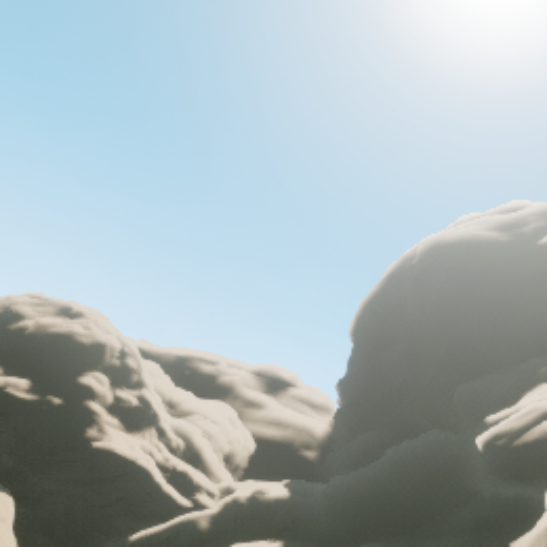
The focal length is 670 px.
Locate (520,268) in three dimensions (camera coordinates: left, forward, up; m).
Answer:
(-21.79, 70.49, 0.07)

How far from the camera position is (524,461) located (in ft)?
123

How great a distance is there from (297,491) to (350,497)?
819 cm

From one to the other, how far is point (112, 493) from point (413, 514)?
25318mm

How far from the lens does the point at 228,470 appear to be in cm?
7418

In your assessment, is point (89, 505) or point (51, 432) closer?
point (51, 432)

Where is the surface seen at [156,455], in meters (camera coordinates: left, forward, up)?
(10.88, 59.79, -16.74)

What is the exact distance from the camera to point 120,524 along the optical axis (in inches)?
2325

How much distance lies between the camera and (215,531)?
166ft

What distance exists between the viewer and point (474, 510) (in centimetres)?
4144

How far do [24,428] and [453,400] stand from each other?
37677 millimetres

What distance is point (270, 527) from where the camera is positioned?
166 feet

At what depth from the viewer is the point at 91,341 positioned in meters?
56.7

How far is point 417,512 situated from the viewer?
45232mm

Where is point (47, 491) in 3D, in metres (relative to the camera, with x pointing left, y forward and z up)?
(19.93, 55.27, -19.27)

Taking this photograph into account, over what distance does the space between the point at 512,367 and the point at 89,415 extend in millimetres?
33234

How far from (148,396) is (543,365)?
31874mm

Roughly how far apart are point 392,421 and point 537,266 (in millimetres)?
19598

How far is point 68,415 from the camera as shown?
170ft
